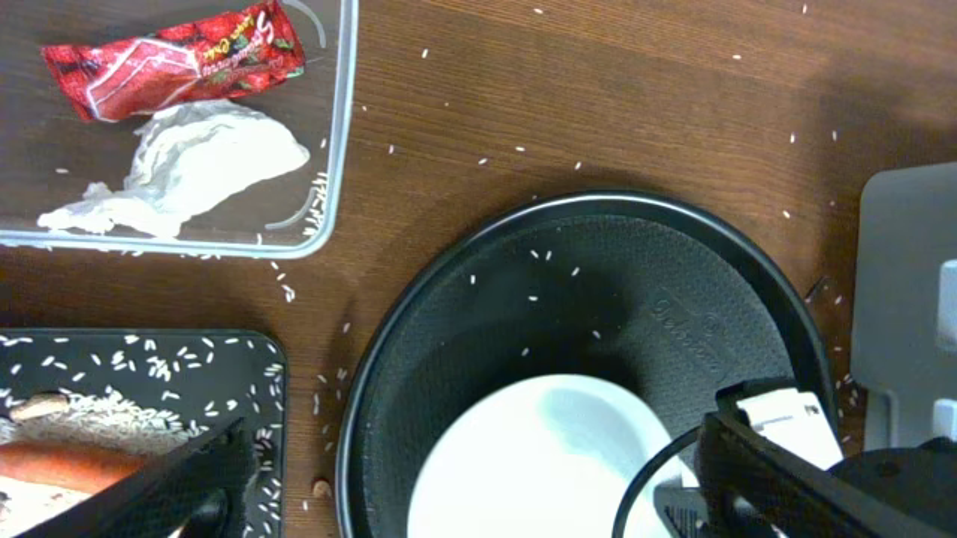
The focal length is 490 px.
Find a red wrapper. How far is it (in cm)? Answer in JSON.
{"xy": [231, 54], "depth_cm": 28.5}
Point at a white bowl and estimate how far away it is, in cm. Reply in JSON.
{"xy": [536, 461], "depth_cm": 33.0}
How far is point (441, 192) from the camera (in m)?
0.325
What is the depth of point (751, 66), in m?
0.377
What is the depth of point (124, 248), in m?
0.284
